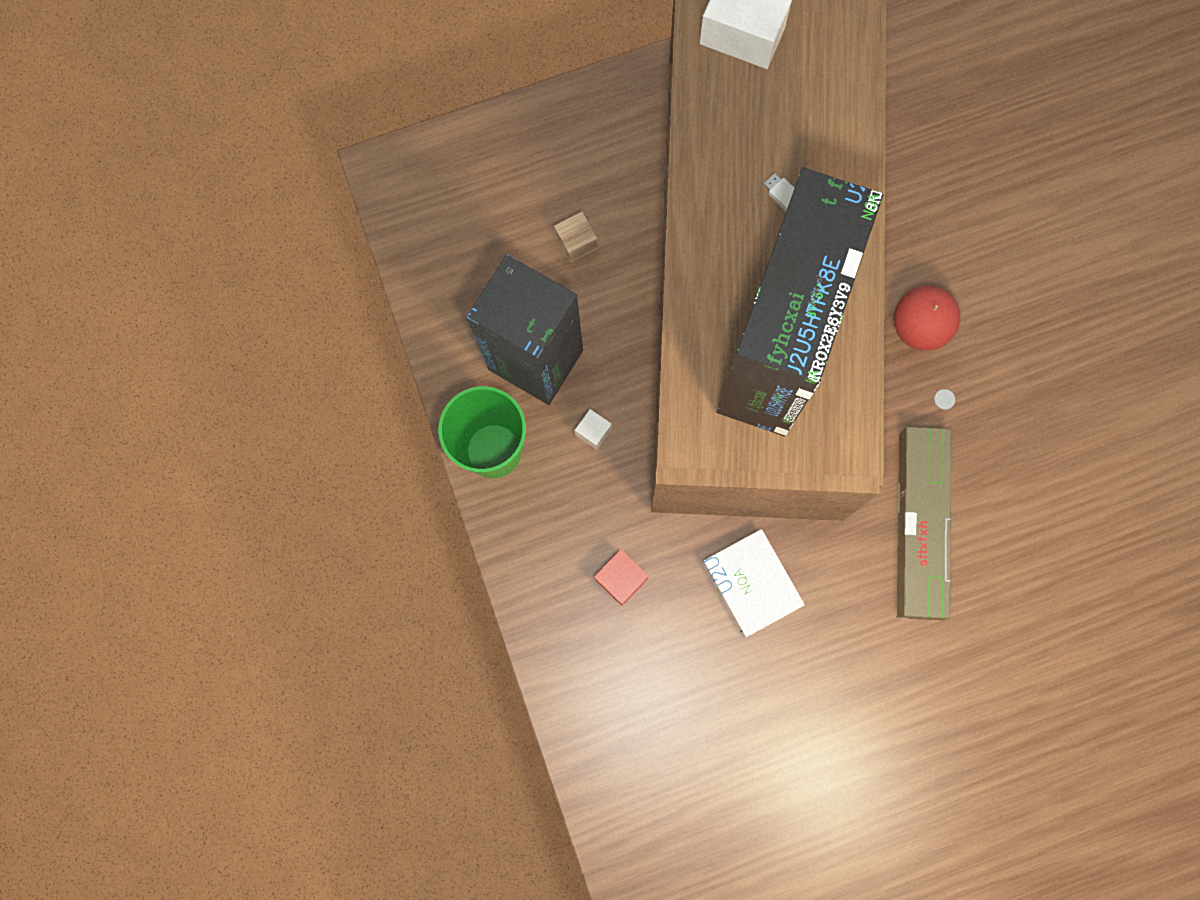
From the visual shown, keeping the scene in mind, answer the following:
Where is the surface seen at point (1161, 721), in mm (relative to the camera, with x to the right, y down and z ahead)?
(554, 268, 1267)

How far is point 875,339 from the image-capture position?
3.780ft

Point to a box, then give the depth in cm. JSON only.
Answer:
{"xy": [800, 301], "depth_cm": 94.7}

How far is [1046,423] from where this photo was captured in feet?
4.343

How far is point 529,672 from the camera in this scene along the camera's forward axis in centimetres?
128.6

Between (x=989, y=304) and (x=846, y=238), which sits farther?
(x=989, y=304)

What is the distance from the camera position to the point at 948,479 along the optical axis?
1.278 metres

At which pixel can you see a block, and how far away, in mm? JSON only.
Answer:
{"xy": [593, 429], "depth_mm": 1302}

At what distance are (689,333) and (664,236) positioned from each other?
23.0 centimetres

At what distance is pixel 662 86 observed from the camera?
1.399 metres

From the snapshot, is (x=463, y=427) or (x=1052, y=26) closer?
(x=463, y=427)

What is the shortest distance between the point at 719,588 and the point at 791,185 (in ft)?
1.296

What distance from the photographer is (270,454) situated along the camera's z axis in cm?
220.7

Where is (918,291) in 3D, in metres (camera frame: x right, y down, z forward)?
(0.322, -0.160, 1.298)

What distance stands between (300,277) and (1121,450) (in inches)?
57.31

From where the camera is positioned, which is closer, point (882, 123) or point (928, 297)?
point (882, 123)

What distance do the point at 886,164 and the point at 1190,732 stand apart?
2.150ft

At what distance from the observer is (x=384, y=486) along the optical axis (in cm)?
219.3

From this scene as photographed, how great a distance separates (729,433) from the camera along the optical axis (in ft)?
3.736
